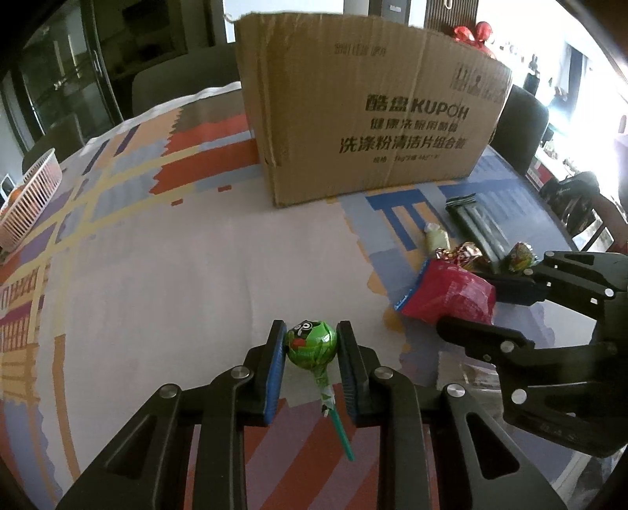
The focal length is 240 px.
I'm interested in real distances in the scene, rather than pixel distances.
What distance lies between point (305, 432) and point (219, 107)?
1.520 feet

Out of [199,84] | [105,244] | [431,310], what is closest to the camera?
[431,310]

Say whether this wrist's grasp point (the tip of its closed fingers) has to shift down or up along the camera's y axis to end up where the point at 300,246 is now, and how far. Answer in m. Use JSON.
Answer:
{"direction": "up", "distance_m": 0.050}

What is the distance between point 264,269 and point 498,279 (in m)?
0.155

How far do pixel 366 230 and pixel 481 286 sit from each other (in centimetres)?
9.7

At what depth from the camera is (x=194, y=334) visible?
0.139 m

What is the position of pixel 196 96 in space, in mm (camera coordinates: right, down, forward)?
(-256, -379, 393)

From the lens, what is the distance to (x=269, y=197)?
201 millimetres

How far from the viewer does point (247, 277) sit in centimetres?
16.1

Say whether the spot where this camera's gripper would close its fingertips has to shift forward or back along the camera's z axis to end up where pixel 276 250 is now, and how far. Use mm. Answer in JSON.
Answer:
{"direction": "forward", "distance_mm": 42}

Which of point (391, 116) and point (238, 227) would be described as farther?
point (238, 227)

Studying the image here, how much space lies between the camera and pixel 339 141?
0.488 ft

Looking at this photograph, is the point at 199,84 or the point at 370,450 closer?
the point at 370,450

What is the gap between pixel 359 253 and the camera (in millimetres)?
172

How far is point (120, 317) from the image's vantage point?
0.465ft

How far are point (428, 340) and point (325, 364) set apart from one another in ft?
0.249

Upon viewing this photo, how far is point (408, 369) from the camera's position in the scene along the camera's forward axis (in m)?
0.129

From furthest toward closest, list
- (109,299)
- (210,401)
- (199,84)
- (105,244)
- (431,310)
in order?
(199,84), (105,244), (109,299), (431,310), (210,401)

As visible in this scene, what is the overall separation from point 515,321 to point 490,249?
0.213 feet

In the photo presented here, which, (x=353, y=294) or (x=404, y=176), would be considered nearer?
(x=353, y=294)

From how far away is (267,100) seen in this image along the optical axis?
0.359 ft

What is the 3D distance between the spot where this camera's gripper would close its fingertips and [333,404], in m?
0.043

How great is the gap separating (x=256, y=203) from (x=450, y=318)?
170mm

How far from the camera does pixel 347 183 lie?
0.616 feet

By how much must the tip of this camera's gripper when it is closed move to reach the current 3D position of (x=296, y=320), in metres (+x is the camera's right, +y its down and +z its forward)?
(-0.009, -0.002, 0.016)

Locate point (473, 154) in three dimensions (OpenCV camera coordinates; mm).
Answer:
(170, -117, 190)

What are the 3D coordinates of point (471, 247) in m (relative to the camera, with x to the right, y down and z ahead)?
(0.120, -0.015, 0.152)
